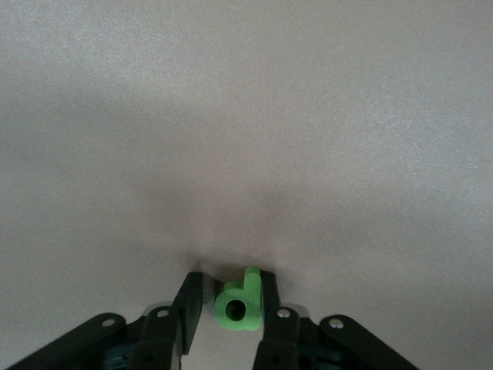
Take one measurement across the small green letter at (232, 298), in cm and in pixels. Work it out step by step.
True size: about 2.1 cm
Edges: (216, 298), (260, 298)
Size in the image = 260 - 216 = 44 px
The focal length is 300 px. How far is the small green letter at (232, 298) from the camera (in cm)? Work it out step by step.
Distance from the camera = focal length * true size / size in the image = 300 * 2.1 / 44 = 14.3 cm
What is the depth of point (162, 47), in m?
0.13
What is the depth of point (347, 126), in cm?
13.6
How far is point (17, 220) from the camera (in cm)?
14.6
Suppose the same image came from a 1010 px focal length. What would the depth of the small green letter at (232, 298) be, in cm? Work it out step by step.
Distance from the camera = focal length * true size / size in the image = 1010 * 2.1 / 44 = 48.2 cm
